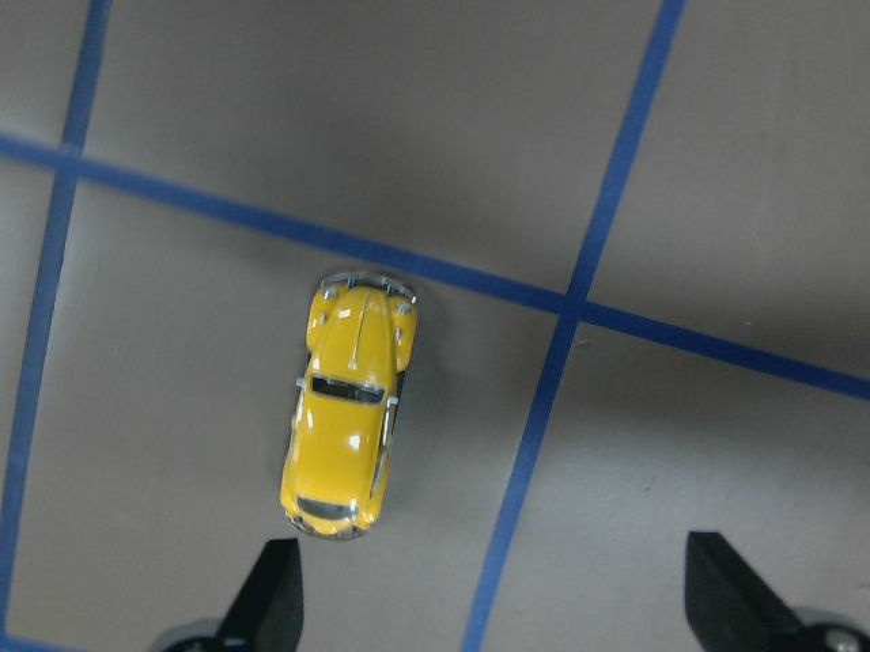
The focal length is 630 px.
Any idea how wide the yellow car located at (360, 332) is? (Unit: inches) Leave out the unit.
1.6
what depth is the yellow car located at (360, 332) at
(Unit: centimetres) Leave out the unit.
27.1
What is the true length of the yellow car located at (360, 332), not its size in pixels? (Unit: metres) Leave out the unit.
0.120
